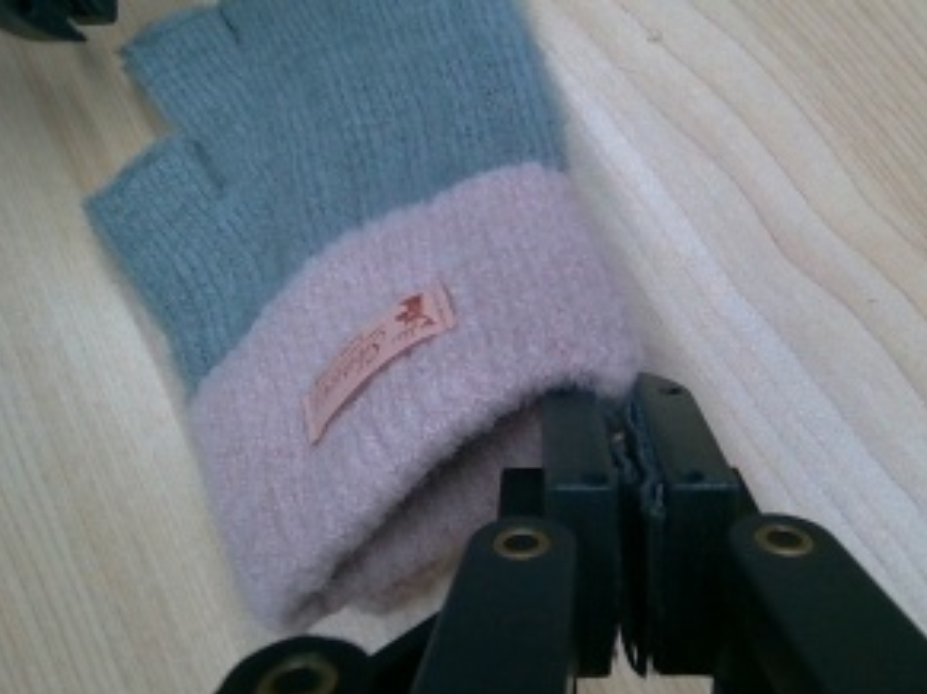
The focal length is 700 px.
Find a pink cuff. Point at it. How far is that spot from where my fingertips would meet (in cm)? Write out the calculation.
Where the fingertips would meet: at (607, 422), depth ≈ 11.2 cm
Pink cuff: at (348, 510), depth ≈ 10.3 cm
Forward = object depth - fingertip depth = 10.3 - 11.2 = -0.9 cm
Right of the fingertips ≈ -3.9 cm
Down from the fingertips ≈ 1.3 cm
Distance = √(forward² + right² + down²) = √((-0.9)² + (-3.9)² + 1.3²) = 4.2 cm
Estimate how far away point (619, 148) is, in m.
0.178
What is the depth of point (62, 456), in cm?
15.5
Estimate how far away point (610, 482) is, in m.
0.079
